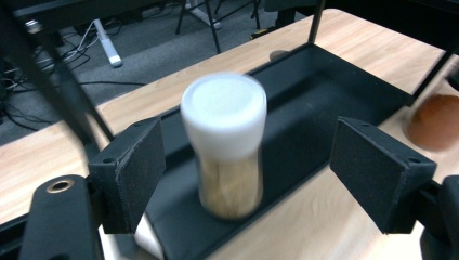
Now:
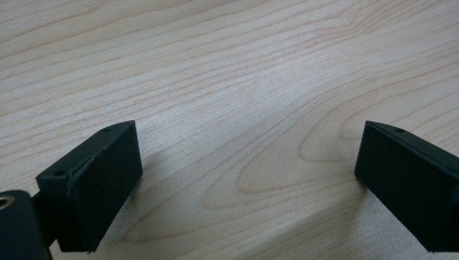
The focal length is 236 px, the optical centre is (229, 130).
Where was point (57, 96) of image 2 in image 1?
out of view
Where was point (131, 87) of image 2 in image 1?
out of view
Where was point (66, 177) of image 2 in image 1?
on the gripper
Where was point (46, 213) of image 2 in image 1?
on the gripper
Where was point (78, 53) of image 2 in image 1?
out of view
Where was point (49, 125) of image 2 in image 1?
out of view
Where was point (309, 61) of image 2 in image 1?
out of view
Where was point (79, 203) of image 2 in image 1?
on the gripper
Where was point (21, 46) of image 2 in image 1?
out of view
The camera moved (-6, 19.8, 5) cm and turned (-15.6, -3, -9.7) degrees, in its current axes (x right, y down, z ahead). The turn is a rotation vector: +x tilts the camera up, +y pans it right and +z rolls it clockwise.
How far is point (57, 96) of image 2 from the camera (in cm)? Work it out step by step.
Same point in image 1: out of view, so can't triangulate
Depth ~ 11.3 cm
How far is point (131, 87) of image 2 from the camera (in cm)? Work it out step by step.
Same point in image 1: out of view, so can't triangulate
Depth ~ 11.6 cm
